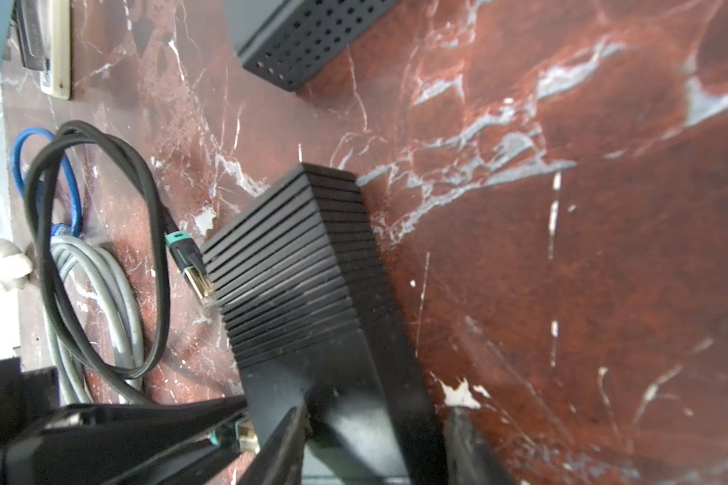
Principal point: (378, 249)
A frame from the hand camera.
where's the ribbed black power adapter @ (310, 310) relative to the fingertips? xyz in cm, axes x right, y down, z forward (-1.8, -3.5, -0.4)
